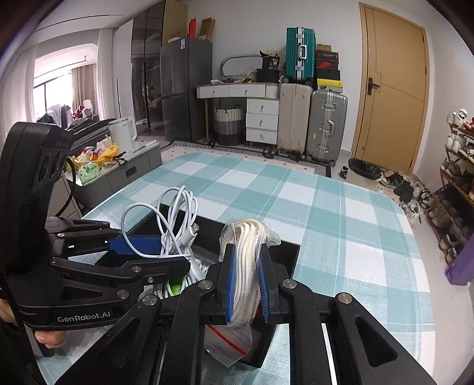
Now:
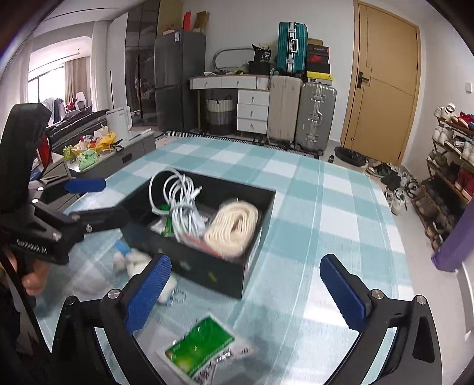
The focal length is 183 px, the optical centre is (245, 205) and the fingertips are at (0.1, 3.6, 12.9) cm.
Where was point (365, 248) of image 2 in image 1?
[391, 293]
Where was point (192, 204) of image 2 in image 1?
[188, 252]
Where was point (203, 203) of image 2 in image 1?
[203, 247]
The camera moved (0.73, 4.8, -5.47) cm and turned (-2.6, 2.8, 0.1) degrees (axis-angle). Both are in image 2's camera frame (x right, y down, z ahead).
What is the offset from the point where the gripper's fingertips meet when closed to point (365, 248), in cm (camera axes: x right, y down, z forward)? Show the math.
Same point in image 1: (391, 293)
Lens distortion: too large to triangulate
Depth ≈ 24.7 cm
Right of the camera ≈ 19.7 cm
Down from the camera ≈ 7.2 cm
Offset = (right, down, depth) - fingertips = (19.7, 7.2, 24.7) - (0.1, 3.6, 12.9) = (19.6, 3.6, 11.8) cm
Between the fingers? no
